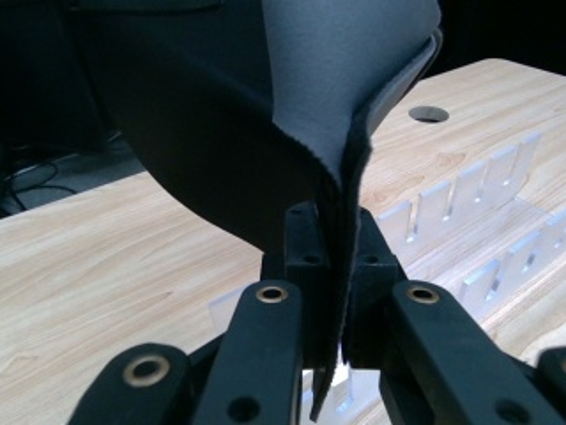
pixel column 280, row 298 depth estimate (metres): 0.073
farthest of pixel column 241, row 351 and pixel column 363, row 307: pixel column 363, row 307
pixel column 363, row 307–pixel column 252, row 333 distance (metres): 0.029
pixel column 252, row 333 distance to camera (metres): 0.064
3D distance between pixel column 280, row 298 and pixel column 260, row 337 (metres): 0.011
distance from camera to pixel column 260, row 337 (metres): 0.063
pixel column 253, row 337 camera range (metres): 0.063
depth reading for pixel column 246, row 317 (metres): 0.068
